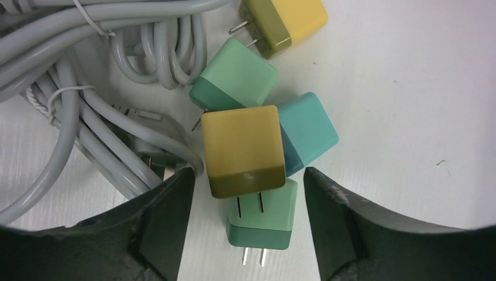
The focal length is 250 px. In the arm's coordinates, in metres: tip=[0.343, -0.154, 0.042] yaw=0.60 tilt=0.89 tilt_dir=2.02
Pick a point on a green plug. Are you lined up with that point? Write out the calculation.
Green plug: pixel (262, 210)
Going straight down, the gripper lands at: (248, 173)
Gap right in the picture ≈ 0.009 m
Gap up in the picture ≈ -0.023 m
Picture right, in the arm's axes = (cos(yaw), sin(yaw)) = (cos(0.60), sin(0.60)) = (0.825, 0.565)
Picture up, in the arm's axes = (-sin(yaw), cos(yaw)) = (-0.565, 0.825)
Move = gap right × picture right + gap up × picture up = 0.009 × (0.825, 0.565) + (-0.023) × (-0.565, 0.825) = (0.020, -0.014) m
Goal = tip + move = (0.343, -0.154) + (0.020, -0.014) = (0.363, -0.168) m
Distance to move = √(0.020² + (-0.014)²) = 0.024 m
Lined up (within 0.02 m)? 0.024 ≥ 0.02, so no
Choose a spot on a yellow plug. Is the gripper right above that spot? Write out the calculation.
Yellow plug: pixel (281, 21)
Going straight down, the gripper lands at: (248, 173)
Gap right in the picture ≈ 0.022 m
Gap up in the picture ≈ 0.091 m
Picture right, in the arm's axes = (cos(yaw), sin(yaw)) = (cos(0.60), sin(0.60)) = (0.825, 0.565)
Picture up, in the arm's axes = (-sin(yaw), cos(yaw)) = (-0.565, 0.825)
Move = gap right × picture right + gap up × picture up = 0.022 × (0.825, 0.565) + 0.091 × (-0.565, 0.825) = (-0.033, 0.088) m
Goal = tip + move = (0.343, -0.154) + (-0.033, 0.088) = (0.310, -0.066) m
Distance to move = √((-0.033)² + 0.088²) = 0.094 m
Lined up (within 0.02 m)? 0.094 ≥ 0.02, so no
